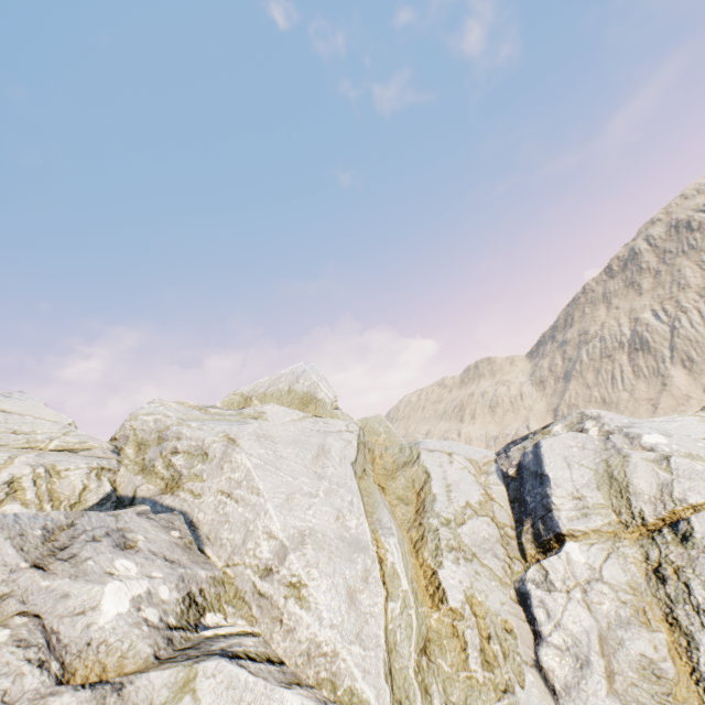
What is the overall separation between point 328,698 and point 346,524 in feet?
9.51

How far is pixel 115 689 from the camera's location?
15.1ft

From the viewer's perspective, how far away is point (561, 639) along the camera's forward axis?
683cm

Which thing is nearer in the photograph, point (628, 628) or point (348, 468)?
point (628, 628)

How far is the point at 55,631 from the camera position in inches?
197

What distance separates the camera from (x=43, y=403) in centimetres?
1248

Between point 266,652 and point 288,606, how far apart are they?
672 mm

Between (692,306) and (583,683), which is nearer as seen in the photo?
(583,683)

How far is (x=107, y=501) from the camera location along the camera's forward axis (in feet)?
28.8

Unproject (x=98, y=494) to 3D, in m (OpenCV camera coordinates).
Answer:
(-6.30, 3.51, 8.74)

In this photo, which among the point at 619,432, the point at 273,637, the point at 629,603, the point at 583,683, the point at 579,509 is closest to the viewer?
the point at 273,637

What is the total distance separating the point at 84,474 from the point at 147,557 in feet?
12.3

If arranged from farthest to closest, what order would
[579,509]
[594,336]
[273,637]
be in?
[594,336] > [579,509] > [273,637]

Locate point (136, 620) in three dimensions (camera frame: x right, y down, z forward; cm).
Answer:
(-331, 410, 539)

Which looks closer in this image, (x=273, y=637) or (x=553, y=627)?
(x=273, y=637)

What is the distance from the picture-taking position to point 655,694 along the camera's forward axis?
5.89m

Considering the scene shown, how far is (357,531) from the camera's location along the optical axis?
7723 millimetres

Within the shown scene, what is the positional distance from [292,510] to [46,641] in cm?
402

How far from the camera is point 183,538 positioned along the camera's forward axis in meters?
7.38

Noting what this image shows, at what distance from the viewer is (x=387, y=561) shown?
7.30m

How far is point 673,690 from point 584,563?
2132 millimetres

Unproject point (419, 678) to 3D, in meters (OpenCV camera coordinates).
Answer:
(1.14, 5.57, 6.03)

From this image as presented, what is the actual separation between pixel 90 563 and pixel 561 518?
32.5 ft
